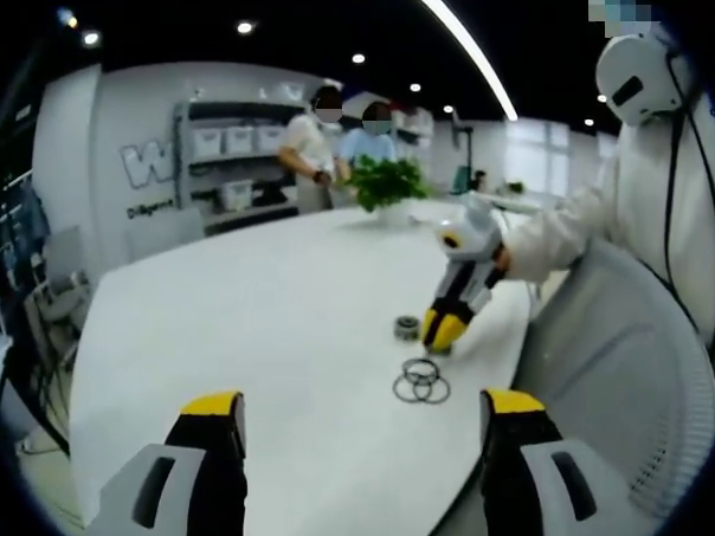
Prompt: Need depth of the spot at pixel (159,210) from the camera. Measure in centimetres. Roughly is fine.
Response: approximately 198 centimetres

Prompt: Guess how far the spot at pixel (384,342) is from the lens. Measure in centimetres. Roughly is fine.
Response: approximately 35 centimetres

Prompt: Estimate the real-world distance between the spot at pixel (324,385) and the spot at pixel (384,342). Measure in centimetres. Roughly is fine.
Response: approximately 11 centimetres

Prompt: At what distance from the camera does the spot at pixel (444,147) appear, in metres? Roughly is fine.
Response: approximately 4.86 metres

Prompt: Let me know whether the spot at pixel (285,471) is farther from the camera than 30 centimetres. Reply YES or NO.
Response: NO

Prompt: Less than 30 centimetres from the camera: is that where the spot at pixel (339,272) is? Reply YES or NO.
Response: NO

